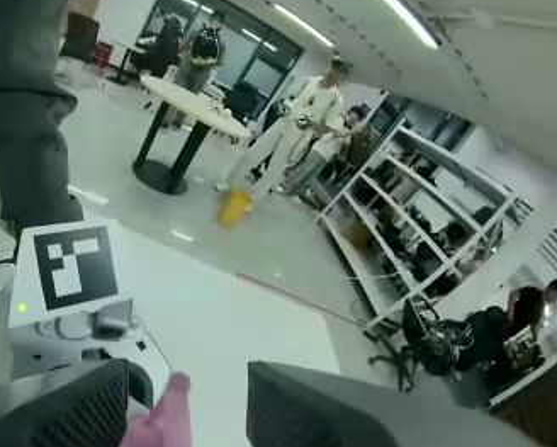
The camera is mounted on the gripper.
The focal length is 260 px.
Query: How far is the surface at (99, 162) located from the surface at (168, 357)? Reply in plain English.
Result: They're about 1.999m apart.
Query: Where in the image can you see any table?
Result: (202, 306)
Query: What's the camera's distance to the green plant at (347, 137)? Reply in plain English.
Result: I can't answer that: there isn't a green plant in the photo.
